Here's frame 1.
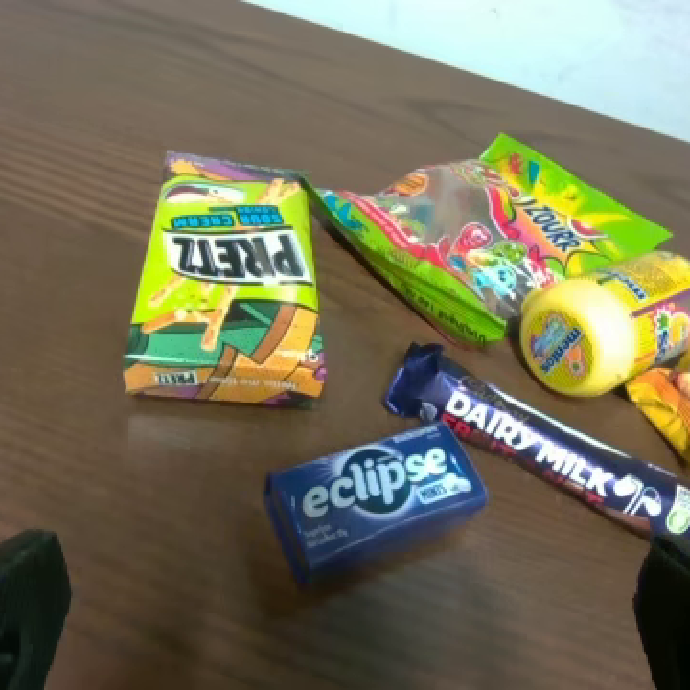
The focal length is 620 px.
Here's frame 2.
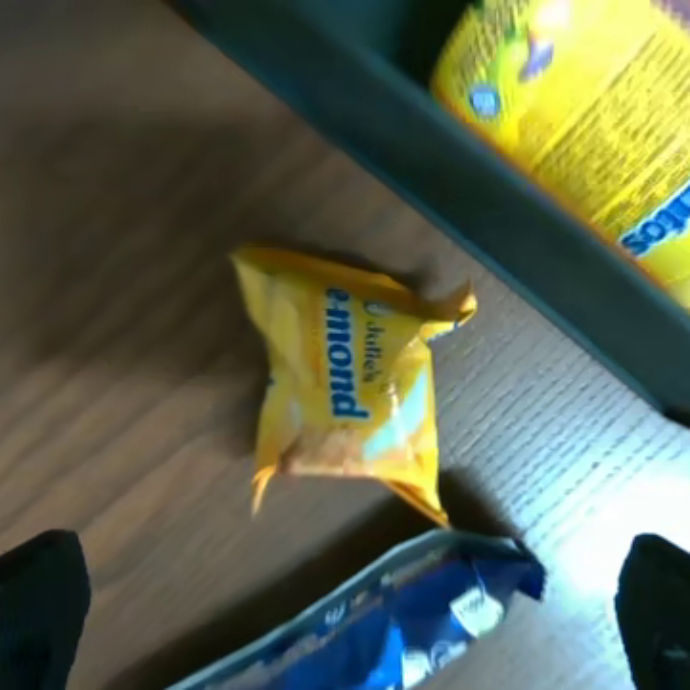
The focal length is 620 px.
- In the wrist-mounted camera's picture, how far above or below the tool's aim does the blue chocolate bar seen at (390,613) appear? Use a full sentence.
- Viewed through the wrist-mounted camera, the blue chocolate bar seen at (390,613) is displaced vertically from the gripper's boresight by 7cm down.
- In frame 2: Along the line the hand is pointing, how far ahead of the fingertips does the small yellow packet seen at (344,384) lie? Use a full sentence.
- Along the gripper's pointing direction, the small yellow packet seen at (344,384) lies ahead of the fingertips by 6cm.
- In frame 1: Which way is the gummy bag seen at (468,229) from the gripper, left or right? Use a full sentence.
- Compared with the jaws, the gummy bag seen at (468,229) is off to the right.
